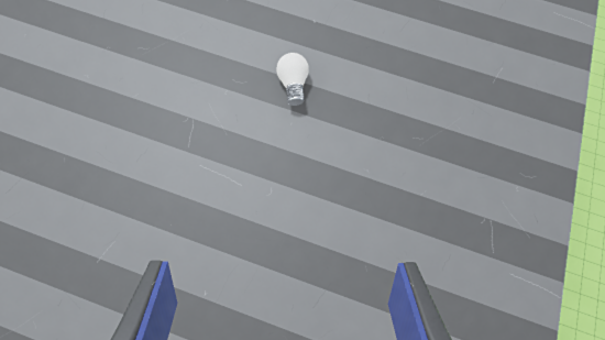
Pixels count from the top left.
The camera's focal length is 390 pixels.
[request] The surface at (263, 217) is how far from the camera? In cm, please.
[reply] 25.8
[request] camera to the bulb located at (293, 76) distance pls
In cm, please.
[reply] 26.9
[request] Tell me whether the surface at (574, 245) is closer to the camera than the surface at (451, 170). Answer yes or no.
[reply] No
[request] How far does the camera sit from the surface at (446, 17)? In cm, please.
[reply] 31.4
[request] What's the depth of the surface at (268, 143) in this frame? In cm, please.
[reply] 27.4
